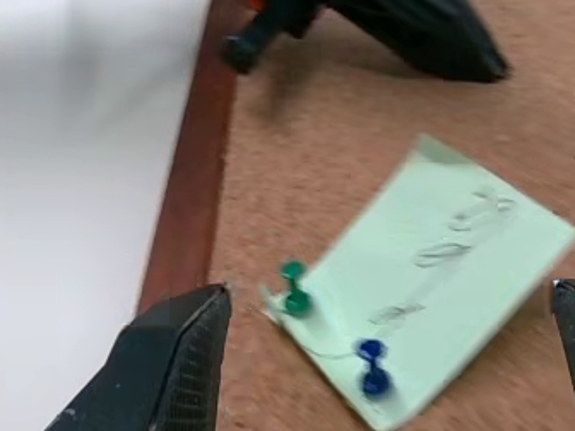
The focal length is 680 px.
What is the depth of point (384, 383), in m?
0.154
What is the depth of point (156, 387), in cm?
7.1
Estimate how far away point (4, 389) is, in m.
0.172
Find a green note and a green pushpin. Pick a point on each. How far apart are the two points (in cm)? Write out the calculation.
Green note: pixel (445, 252), depth ~ 17.6 cm
Green pushpin: pixel (296, 301), depth ~ 17.3 cm
Difference across the image ~ 4.1 cm
Depth difference = 17.6 - 17.3 = 0.3 cm
Total distance = sqrt(difference across the image**2 + depth difference**2) = sqrt(4.1**2 + 0.3**2) = 4.1 cm
